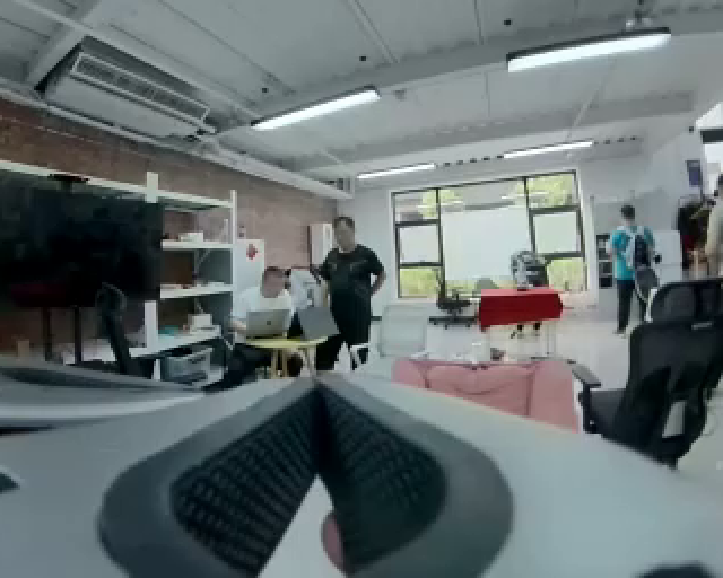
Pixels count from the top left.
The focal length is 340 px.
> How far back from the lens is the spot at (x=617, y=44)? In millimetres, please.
1588 mm
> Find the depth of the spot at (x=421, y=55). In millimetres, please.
2333 mm
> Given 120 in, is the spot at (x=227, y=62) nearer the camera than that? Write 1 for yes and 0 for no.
1
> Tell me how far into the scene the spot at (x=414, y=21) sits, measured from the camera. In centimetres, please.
189.5 cm
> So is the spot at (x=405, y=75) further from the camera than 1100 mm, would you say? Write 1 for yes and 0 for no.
1
